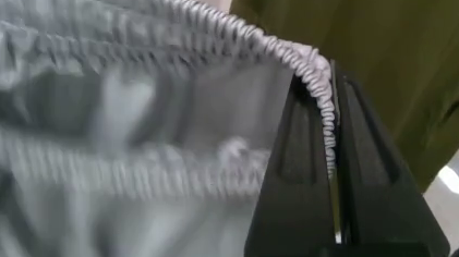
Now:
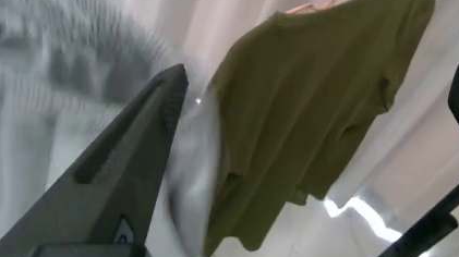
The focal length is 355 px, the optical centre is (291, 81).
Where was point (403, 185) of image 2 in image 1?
out of view
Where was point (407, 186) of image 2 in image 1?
out of view
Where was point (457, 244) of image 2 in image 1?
out of view
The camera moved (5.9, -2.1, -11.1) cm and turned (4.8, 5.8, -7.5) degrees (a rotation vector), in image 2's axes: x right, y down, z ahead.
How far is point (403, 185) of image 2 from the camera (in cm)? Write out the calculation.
Match in image 1: out of view, so can't triangulate
Estimated depth ≈ 130.8 cm
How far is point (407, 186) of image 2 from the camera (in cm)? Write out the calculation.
Match in image 1: out of view, so can't triangulate
Estimated depth ≈ 130.7 cm
